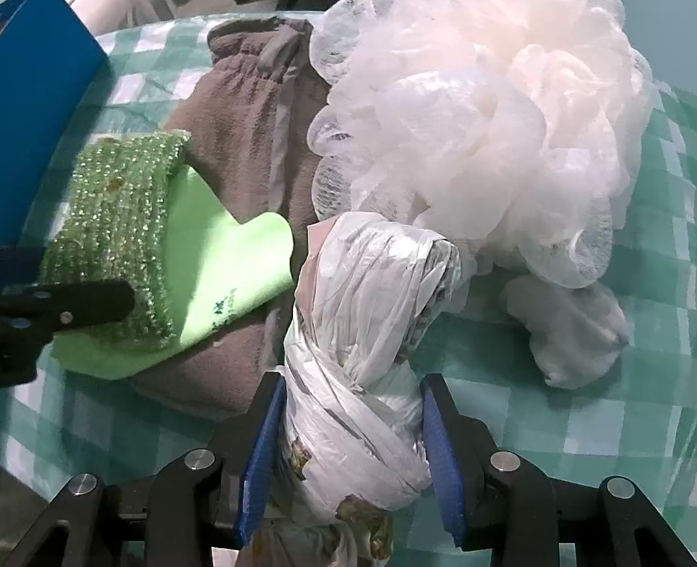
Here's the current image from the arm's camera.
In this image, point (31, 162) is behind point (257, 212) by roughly 0.052m.
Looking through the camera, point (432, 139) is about 0.105m away.
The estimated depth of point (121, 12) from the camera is 0.790m.
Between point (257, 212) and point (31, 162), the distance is 0.228m.
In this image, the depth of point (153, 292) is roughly 0.168m.
